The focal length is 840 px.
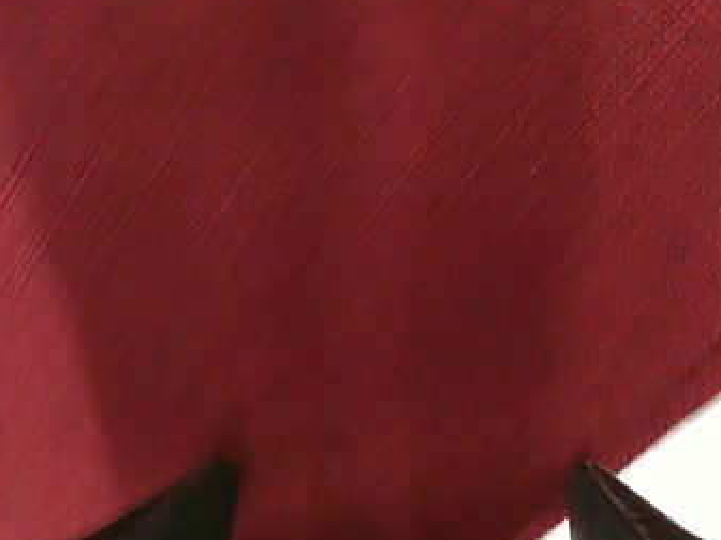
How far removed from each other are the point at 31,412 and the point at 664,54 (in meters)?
0.113

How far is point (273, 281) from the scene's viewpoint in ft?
0.433

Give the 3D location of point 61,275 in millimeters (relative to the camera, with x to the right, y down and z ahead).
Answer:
(-45, 1, 133)

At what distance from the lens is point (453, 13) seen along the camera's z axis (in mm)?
112

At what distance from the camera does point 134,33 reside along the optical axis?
11.6cm

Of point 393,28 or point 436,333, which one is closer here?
point 393,28

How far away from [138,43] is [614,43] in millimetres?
63

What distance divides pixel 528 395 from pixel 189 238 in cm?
6.1

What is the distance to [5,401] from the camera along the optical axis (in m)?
0.143

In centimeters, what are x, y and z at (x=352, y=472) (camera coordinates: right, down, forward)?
(-0.1, 3.6, 14.8)

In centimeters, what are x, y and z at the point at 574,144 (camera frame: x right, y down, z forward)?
(3.0, -1.7, 11.9)

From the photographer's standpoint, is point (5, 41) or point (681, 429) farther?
point (681, 429)

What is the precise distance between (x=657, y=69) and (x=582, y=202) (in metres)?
0.021

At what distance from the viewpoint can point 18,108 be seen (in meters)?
0.121

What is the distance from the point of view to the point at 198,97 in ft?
0.392

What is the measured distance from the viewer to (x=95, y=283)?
13.3 cm

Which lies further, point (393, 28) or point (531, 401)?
point (531, 401)

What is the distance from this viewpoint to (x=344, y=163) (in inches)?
4.84

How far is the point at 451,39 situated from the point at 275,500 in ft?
0.278

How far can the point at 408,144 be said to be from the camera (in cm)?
12.1

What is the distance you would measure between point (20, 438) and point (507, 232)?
89 mm
